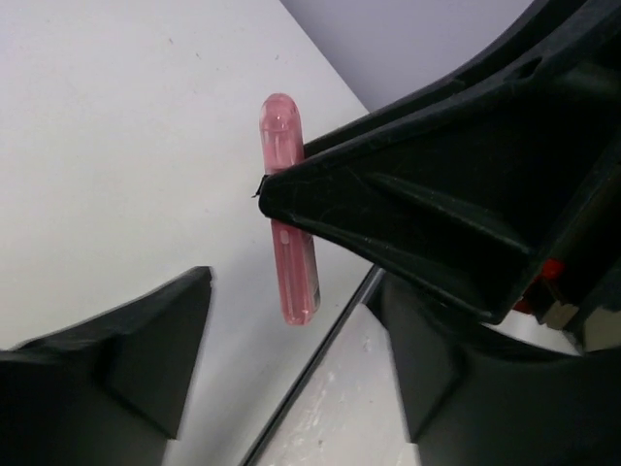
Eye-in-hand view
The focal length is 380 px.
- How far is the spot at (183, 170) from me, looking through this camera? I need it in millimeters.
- approximately 416 millimeters
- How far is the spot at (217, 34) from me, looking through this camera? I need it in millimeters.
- approximately 539 millimeters
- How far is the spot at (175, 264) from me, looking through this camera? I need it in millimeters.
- approximately 367 millimeters
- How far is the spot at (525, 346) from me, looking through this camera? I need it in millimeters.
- approximately 78 millimeters
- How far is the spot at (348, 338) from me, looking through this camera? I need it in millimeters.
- approximately 459 millimeters
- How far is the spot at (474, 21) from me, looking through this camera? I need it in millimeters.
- approximately 586 millimeters
